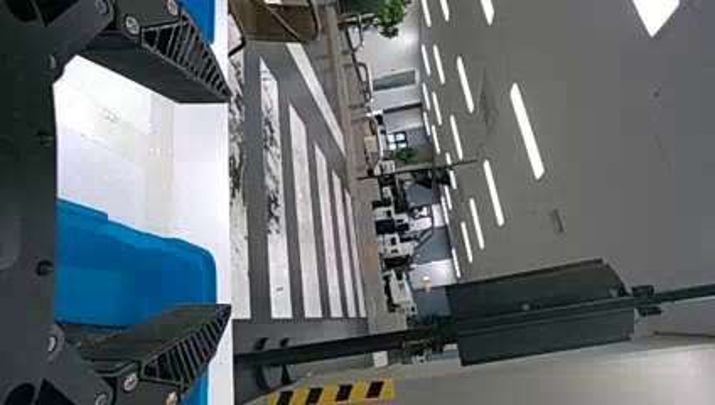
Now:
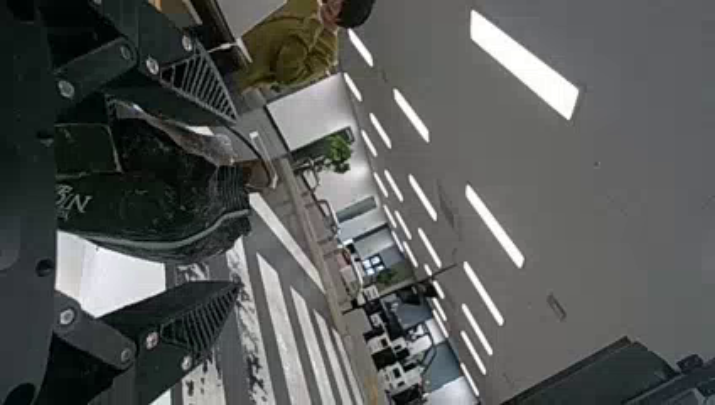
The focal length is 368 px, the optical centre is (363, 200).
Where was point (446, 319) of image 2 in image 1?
[451, 208]
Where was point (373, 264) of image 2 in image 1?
[397, 140]
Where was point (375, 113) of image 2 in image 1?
out of view
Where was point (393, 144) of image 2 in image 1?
[451, 16]
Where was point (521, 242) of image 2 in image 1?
[546, 154]
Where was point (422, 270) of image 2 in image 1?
[442, 158]
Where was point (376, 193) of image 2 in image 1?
[419, 68]
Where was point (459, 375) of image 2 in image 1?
[448, 257]
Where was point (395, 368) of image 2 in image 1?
[393, 237]
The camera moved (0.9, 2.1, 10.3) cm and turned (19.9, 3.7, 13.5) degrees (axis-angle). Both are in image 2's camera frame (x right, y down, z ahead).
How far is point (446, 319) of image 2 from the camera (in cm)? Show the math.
Same point in image 1: (451, 208)
Lens distortion: small
With the camera's turn undone = (451, 208) rotated by (-19.9, -3.7, -13.5) degrees = (446, 320)
Disparity in y = 320 − 319 = 1 px, too small to triangulate
Depth by eye ≈ 881.7 cm
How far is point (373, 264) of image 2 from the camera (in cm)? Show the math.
Same point in image 1: (397, 140)
Lens distortion: small
With the camera's turn undone = (397, 140) rotated by (-19.9, -3.7, -13.5) degrees = (373, 264)
Disparity in x = 373 − 373 = 0 px, too small to triangulate
Depth by eye ≈ 849.1 cm
